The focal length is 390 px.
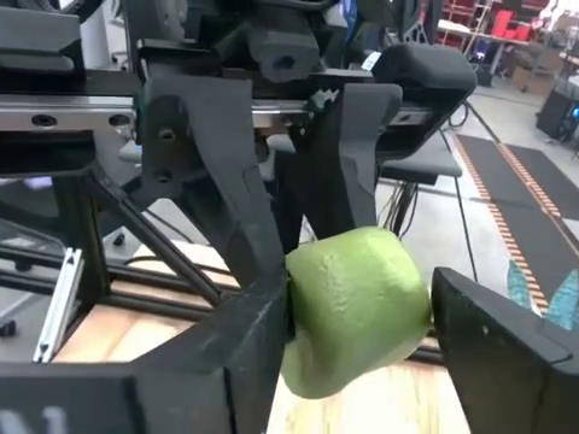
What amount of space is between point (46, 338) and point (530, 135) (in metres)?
4.700

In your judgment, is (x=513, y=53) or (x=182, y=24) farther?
(x=513, y=53)

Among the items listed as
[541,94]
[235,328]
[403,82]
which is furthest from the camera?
[541,94]

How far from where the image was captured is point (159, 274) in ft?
2.197

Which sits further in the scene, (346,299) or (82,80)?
(82,80)

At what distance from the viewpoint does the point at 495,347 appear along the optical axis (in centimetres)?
7.3

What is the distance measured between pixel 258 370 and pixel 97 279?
1.986 feet

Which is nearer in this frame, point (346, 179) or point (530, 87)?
point (346, 179)

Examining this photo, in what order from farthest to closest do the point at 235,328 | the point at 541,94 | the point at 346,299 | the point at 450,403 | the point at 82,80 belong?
the point at 541,94, the point at 450,403, the point at 82,80, the point at 346,299, the point at 235,328

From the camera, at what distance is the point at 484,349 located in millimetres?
77

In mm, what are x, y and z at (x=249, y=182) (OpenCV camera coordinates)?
(-12, -10, 120)

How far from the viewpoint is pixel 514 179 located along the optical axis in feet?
10.817

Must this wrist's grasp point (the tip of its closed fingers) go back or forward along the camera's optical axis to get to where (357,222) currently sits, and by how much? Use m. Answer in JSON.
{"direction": "forward", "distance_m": 0.026}

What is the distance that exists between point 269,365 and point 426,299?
1.78 inches

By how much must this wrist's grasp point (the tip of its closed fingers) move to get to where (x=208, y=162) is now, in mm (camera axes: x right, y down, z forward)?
(-43, -35, 9)

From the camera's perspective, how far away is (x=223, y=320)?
0.075 m

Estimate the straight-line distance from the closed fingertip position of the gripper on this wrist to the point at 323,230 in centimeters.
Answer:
4.8

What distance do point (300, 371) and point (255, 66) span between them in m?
0.105

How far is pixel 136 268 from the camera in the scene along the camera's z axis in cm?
67.3

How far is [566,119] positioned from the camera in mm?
3884

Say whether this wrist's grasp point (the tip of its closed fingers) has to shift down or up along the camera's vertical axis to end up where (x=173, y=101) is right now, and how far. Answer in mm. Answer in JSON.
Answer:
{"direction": "up", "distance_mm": 52}

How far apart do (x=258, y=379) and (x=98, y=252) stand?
579 millimetres

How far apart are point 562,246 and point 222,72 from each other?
3.002 m

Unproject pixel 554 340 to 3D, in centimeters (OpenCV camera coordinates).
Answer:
(4.5, 2.1, 6.2)

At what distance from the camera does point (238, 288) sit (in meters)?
0.654

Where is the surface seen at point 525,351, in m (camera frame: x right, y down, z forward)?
(0.040, 0.023, 0.063)

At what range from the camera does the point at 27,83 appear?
0.390 ft
